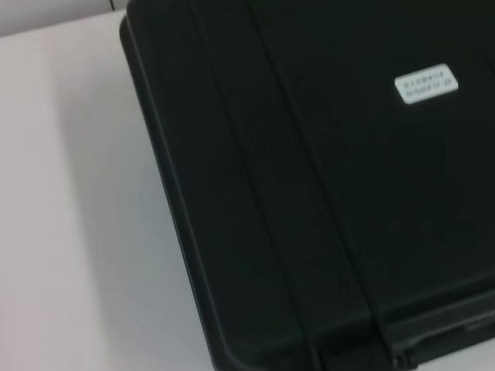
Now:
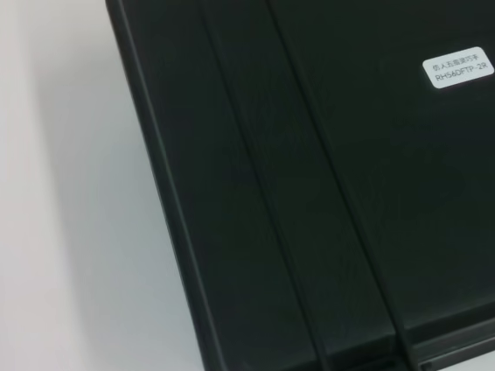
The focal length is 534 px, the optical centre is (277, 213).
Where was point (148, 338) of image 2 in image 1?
[160, 337]
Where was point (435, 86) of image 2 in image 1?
[406, 102]
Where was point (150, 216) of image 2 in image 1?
[161, 228]
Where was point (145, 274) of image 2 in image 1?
[157, 280]
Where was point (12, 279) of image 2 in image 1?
[38, 287]
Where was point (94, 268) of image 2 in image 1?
[111, 275]
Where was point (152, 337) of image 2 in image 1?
[164, 336]
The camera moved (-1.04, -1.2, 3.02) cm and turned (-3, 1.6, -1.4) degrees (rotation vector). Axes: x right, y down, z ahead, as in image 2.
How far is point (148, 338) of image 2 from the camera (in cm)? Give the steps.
Match in image 1: (160, 337)
Lens distortion: small
Corrected for the turn = (160, 337) rotated by (3, -1.6, 1.4) degrees = (143, 306)
Disparity in y = 306 - 338 = -32 px
Pixels from centre = 306 - 213 = 93 px
Depth = (focal length · move down - pixels from centre · move ahead) / disparity = (534 · (-1.2) - 93 · 3.02) / (-32) = (-640.8 - 280.86) / (-32) = -921.66 / (-32) = 28.8 cm
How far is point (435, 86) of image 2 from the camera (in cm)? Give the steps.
Match in image 1: (406, 102)
Lens distortion: small
Corrected for the turn = (406, 102) rotated by (3, -1.6, 1.4) degrees = (395, 76)
Disparity in x = 395 - 435 = -40 px
Pixels from centre = 395 - 277 = 118 px
Depth = (focal length · move right - pixels from centre · move ahead) / disparity = (534 · (-1.04) - 118 · 3.02) / (-40) = (-555.36 - 356.36) / (-40) = -911.72 / (-40) = 22.8 cm
